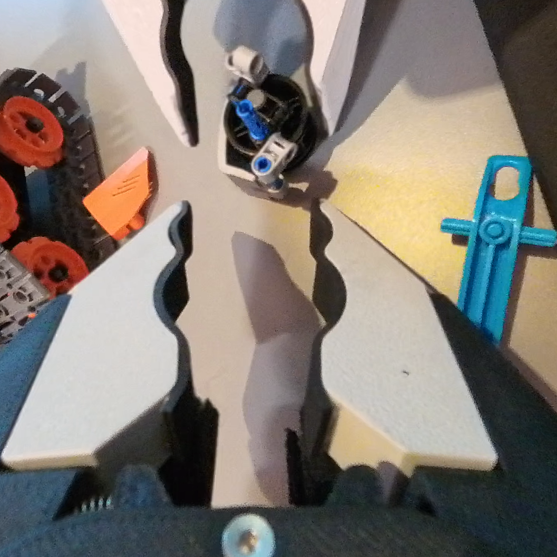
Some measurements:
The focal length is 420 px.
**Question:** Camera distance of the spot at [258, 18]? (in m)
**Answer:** roughly 0.174 m

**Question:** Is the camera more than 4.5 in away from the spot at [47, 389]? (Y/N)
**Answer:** N

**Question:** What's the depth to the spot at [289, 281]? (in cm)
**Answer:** roughly 16.2 cm

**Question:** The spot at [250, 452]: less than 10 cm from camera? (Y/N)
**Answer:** N

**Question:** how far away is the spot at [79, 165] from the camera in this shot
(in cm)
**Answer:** roughly 21.3 cm

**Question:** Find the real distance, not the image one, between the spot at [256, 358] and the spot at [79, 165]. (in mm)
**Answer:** roughly 140 mm

